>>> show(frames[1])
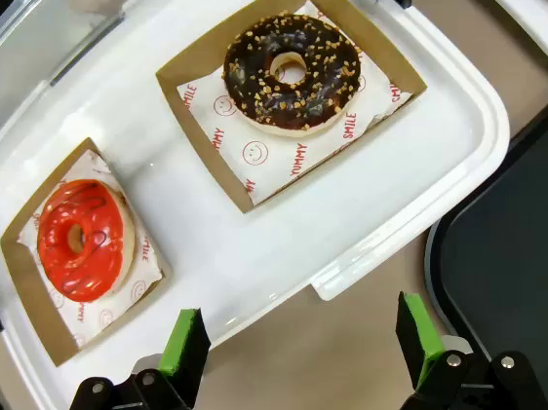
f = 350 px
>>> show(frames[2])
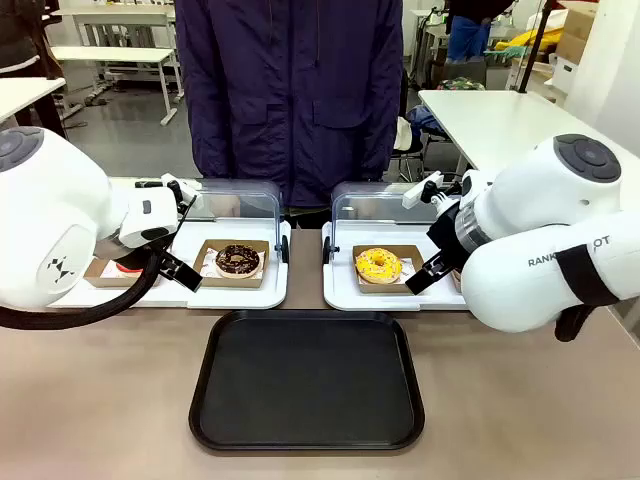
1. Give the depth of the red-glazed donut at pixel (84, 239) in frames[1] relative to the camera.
Maybe 25 cm.
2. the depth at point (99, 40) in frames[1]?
I'd say 28 cm.
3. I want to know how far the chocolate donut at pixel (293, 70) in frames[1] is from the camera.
24 cm.
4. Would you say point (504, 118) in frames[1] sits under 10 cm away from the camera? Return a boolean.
false
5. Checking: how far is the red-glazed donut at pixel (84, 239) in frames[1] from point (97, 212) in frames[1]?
About 3 cm, straight-line.
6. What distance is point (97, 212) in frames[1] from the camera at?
23 cm, roughly.
